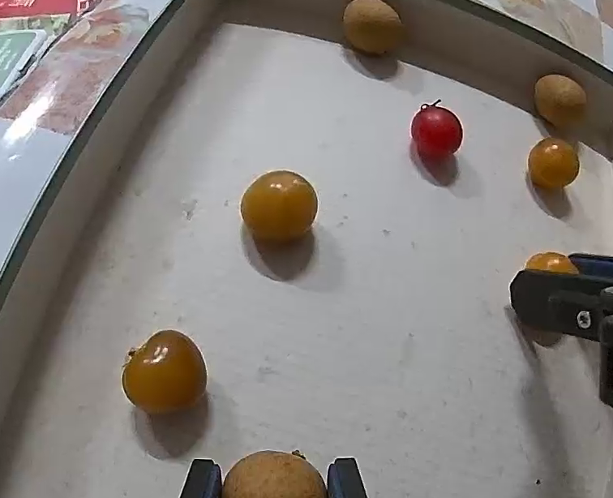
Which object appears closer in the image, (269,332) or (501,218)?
(269,332)

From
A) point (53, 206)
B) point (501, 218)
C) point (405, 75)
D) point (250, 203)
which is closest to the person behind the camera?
point (53, 206)

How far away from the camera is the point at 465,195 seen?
0.184m

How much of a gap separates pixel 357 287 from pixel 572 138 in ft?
0.474

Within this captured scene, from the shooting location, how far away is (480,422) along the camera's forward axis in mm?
144

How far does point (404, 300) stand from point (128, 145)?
0.360 feet

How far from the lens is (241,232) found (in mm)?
162

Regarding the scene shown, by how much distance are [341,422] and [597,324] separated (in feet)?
0.255

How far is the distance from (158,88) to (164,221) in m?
0.059

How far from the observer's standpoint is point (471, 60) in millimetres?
220

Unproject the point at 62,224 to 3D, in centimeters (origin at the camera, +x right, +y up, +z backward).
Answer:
(-7.3, 1.0, -13.8)

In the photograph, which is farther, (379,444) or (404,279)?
(404,279)

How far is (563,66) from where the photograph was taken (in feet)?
0.673

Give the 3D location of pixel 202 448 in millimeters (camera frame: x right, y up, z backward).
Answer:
(-29, -55, -129)

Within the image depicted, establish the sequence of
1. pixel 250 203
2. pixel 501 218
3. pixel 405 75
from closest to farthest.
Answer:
pixel 250 203
pixel 501 218
pixel 405 75

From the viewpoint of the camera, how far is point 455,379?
0.149m

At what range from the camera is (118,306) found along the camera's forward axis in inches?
5.71

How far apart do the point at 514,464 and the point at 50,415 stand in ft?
0.477

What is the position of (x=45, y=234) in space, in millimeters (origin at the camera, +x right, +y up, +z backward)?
(-73, 7, -129)

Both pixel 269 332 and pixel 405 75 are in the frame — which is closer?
pixel 269 332

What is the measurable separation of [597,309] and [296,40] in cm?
16.5

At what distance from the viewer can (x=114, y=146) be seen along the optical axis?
0.526ft

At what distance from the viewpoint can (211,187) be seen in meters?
0.169
